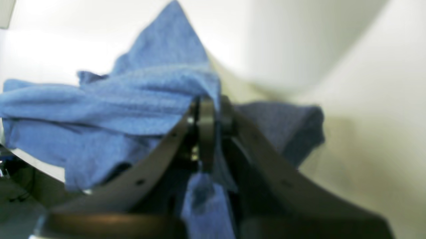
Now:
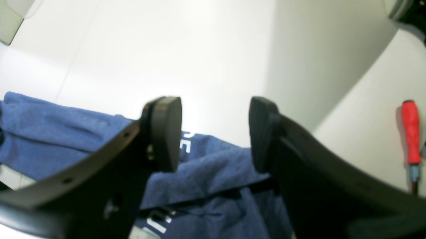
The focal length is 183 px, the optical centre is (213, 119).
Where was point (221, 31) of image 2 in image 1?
out of view
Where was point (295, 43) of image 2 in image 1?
out of view
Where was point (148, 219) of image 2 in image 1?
hidden
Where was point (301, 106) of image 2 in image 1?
[304, 32]
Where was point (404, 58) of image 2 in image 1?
out of view
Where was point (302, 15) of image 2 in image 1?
out of view
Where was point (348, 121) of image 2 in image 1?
[390, 47]
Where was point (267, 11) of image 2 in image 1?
out of view
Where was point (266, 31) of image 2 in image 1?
out of view
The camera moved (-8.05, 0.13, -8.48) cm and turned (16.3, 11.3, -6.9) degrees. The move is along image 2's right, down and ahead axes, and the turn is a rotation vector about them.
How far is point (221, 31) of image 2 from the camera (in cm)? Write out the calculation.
Match in image 1: out of view, so can't triangulate
Estimated depth: about 33.5 cm
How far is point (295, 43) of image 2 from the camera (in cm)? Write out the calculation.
Match in image 1: out of view, so can't triangulate
Estimated depth: about 30.2 cm
